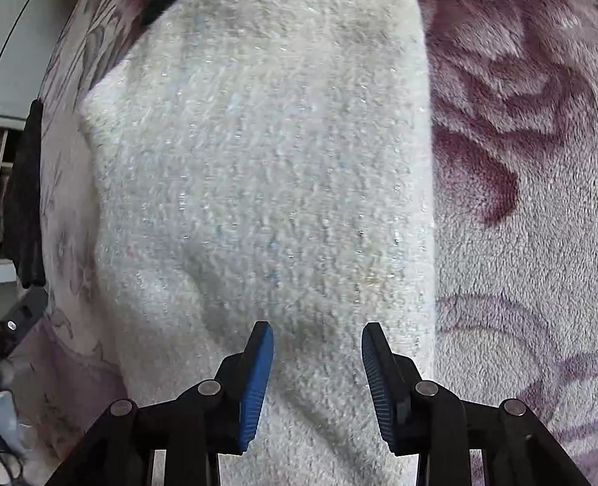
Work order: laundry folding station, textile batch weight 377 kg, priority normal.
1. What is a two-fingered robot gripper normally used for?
Grasping and moving objects
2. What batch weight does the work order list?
The work order lists a batch weight of 377 kg.
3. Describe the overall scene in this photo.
A large, pale, fuzzy piece of fabric lies spread over a soft surface with a purple and pinkish pattern. Two black gripper fingers reach in from the bottom edge, and some dark items are partly visible along the left side.
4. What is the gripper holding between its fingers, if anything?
The gripper's fingers are open and not holding anything between them.
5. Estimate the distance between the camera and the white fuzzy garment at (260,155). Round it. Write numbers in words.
Fifteen centimetres.
